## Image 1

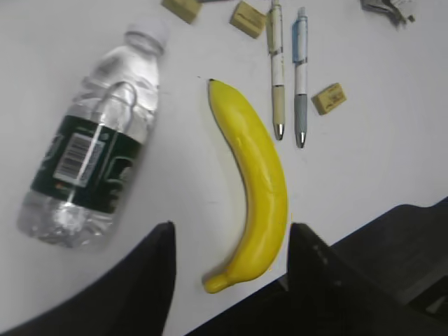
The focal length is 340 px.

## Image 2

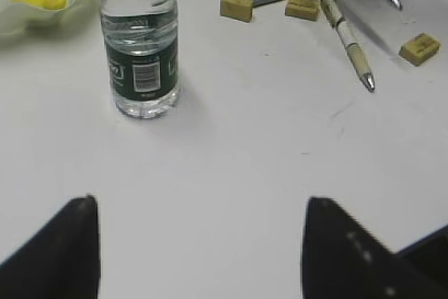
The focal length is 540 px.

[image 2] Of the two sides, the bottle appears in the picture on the left.
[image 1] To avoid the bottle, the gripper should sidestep right.
